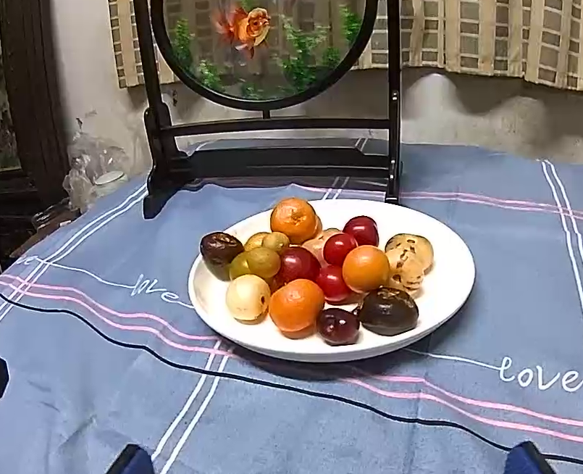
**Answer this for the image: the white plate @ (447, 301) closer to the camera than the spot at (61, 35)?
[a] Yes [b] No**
a

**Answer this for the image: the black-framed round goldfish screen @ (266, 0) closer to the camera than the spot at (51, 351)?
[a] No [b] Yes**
a

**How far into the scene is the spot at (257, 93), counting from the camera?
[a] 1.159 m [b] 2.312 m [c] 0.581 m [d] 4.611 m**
c

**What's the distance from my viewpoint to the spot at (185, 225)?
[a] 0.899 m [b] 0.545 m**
b

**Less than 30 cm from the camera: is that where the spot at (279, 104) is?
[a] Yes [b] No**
b

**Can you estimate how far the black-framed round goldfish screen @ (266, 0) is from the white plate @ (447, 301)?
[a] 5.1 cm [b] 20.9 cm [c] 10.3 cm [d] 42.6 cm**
d

